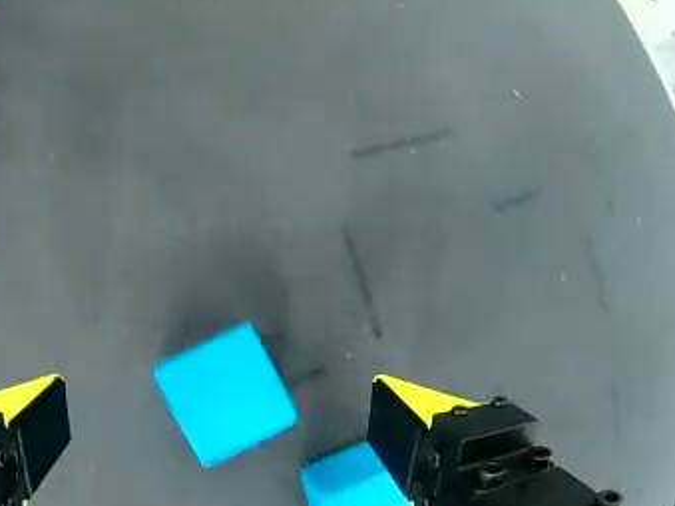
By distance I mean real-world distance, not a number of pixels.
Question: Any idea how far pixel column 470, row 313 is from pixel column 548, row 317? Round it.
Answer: 5 cm

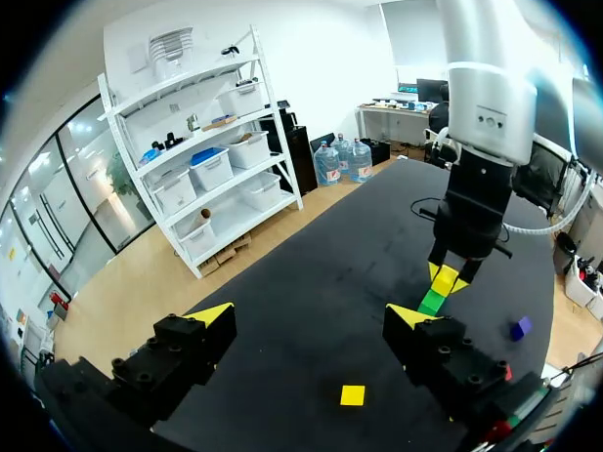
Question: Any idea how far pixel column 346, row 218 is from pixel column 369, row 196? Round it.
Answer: 13 cm

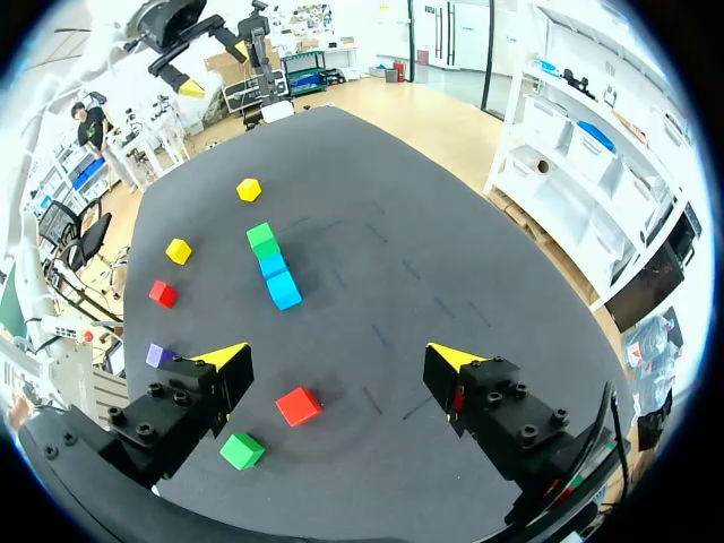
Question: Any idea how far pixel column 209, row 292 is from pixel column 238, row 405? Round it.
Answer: 17 cm

